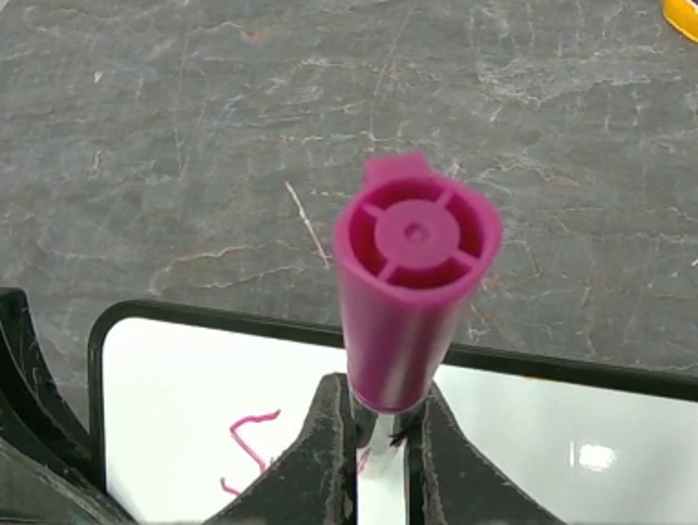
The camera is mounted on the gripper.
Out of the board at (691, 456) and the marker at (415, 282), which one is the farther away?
The board lies farther out.

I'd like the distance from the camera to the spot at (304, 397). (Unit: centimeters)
The spot at (304, 397) sits about 21.6 centimeters away.

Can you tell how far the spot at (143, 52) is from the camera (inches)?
The depth is 21.3 inches.

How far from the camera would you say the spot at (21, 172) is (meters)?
0.518 meters.

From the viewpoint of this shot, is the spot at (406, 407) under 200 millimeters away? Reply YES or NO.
YES

